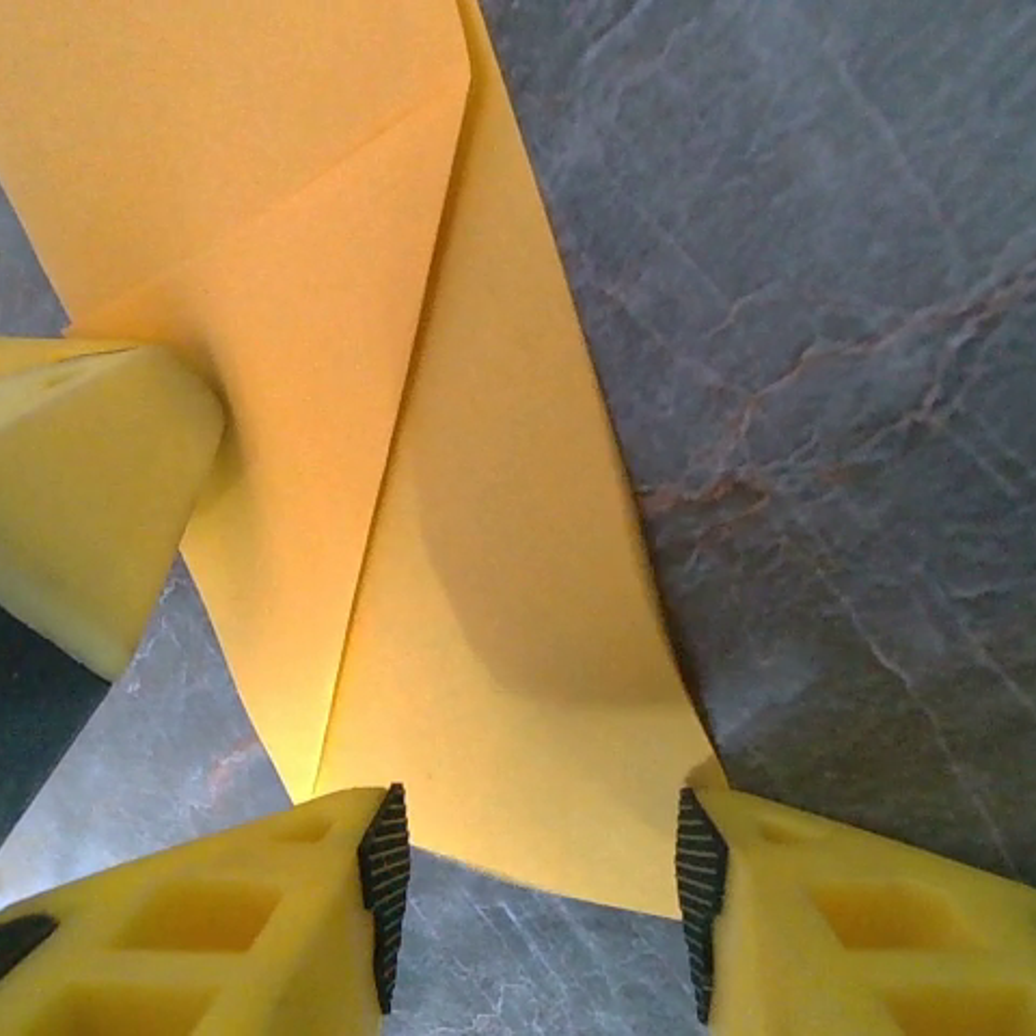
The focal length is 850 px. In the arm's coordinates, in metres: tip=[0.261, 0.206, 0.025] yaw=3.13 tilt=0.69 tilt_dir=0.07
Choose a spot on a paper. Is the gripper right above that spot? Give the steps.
Paper: pixel (508, 685)
Where the gripper would land: (599, 776)
Gap right in the picture ≈ -0.014 m
Gap up in the picture ≈ 0.007 m
Picture right, in the arm's axes = (cos(yaw), sin(yaw)) = (cos(3.13), sin(3.13)) = (-1.000, 0.012)
Picture up, in the arm's axes = (-sin(yaw), cos(yaw)) = (-0.012, -1.000)
Move = gap right × picture right + gap up × picture up = -0.014 × (-1.000, 0.012) + 0.007 × (-0.012, -1.000) = (0.014, -0.007) m
New position = tip + move = (0.261, 0.206) + (0.014, -0.007) = (0.275, 0.199) m
Length of the move = √(0.014² + (-0.007)²) = 0.016 m
Lined up (within 0.02 m)? 0.016 < 0.02, so yes
